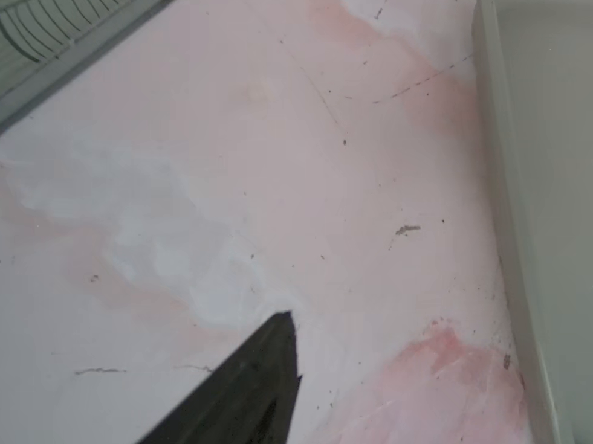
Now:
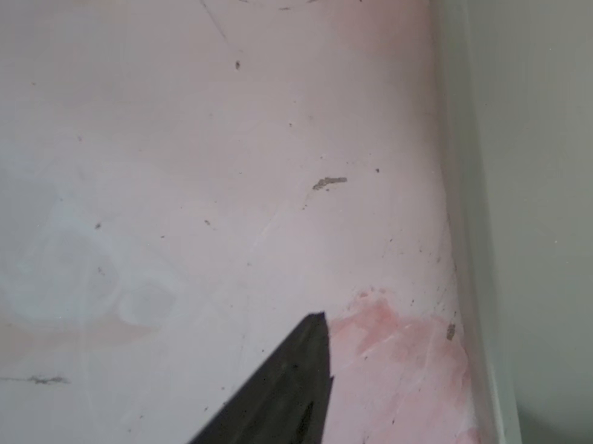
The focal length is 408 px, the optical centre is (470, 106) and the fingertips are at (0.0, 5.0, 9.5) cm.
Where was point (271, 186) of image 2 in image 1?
[366, 231]
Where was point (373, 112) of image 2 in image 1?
[438, 176]
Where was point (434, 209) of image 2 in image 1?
[488, 254]
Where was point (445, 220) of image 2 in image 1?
[497, 263]
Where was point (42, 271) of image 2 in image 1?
[216, 287]
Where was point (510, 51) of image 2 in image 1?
[543, 127]
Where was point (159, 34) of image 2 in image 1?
[294, 123]
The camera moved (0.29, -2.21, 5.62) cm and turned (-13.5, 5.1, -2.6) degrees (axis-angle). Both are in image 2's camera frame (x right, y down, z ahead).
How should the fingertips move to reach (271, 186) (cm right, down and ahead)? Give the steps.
In image 1: (366, 231)
Lens distortion: small, but non-square pixels can throw off triangulation
Depth ≈ 16.2 cm
Right of the camera ≈ -7.9 cm
Down from the camera ≈ 3.0 cm
From the fingertips = (right, down, depth) − fingertips = (-7.9, 3.0, 16.2) − (0.0, 5.0, 9.5) = (-7.9, -2.0, 6.7) cm
Is that point where the fingertips would close? no
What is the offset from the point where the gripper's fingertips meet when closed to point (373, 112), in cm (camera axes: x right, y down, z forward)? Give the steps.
In image 1: (438, 176)
Lens distortion: small, but non-square pixels can throw off triangulation
Depth ≈ 18.4 cm
Right of the camera = (x − centre x) × depth ÷ focal length = (373 − 470) × 18.4 ÷ 408 = -4.4 cm
Down from the camera = (y − centre y) × depth ÷ focal length = (112 − 106) × 18.4 ÷ 408 = 0.3 cm
From the fingertips = (right, down, depth) − fingertips = (-4.4, 0.3, 18.4) − (0.0, 5.0, 9.5) = (-4.4, -4.7, 8.9) cm
Is that point where the fingertips would close? no
